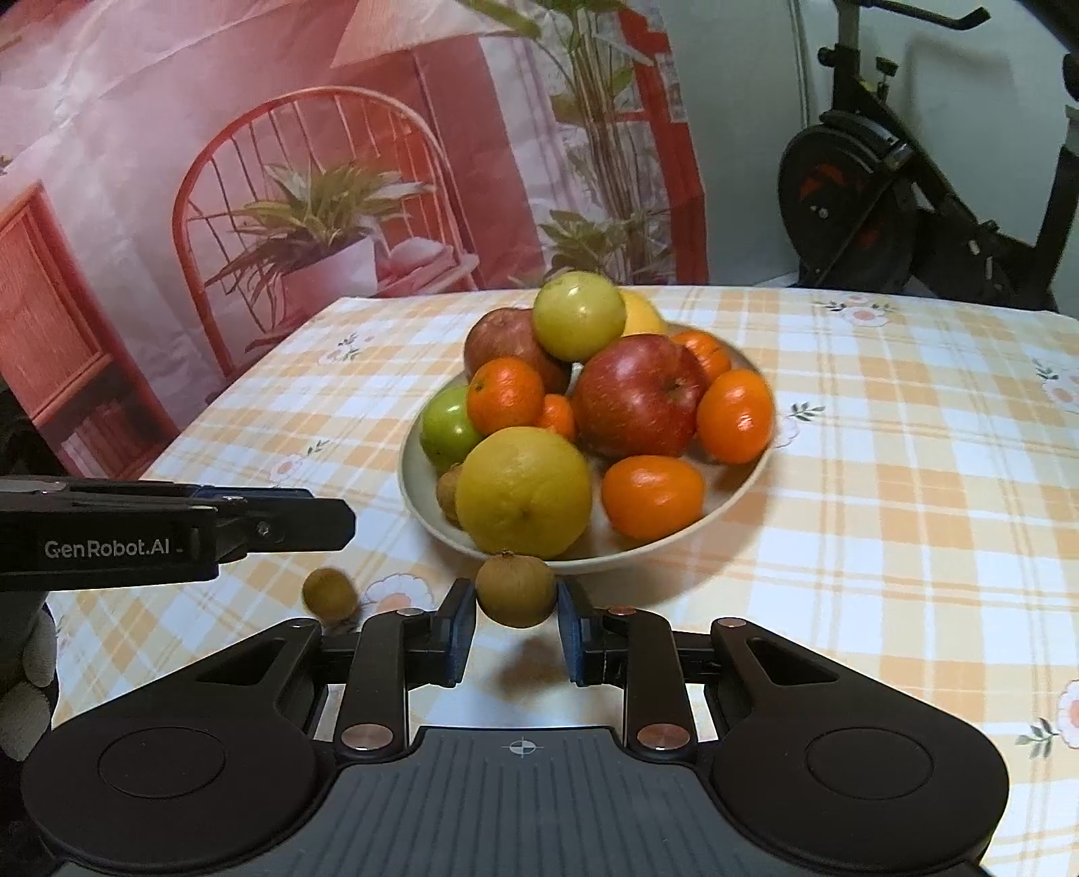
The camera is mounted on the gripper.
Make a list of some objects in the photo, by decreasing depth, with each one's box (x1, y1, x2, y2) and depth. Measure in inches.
- reddish brown apple: [463, 308, 572, 394]; 10.6 in
- yellow round fruit: [620, 289, 668, 337]; 10.4 in
- green apple: [419, 385, 483, 475]; 9.8 in
- green apple: [533, 271, 627, 362]; 9.0 in
- white bowl: [397, 342, 771, 575]; 8.4 in
- reddish brown apple: [571, 335, 708, 460]; 8.1 in
- yellow round fruit: [455, 427, 593, 560]; 7.3 in

